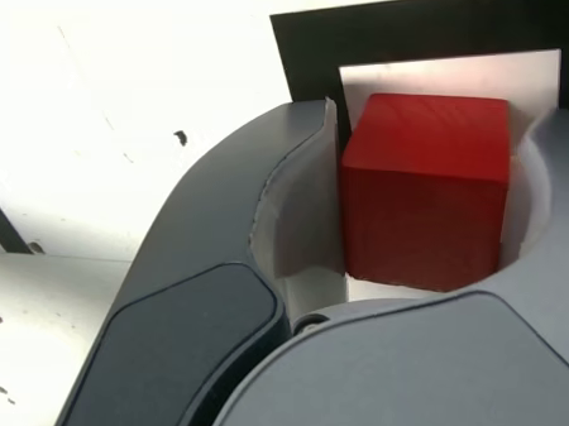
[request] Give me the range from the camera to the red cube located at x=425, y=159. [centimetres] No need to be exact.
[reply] ~12cm.
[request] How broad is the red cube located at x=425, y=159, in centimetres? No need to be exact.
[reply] ~4cm.
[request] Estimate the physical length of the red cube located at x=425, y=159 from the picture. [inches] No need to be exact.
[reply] ~2in.
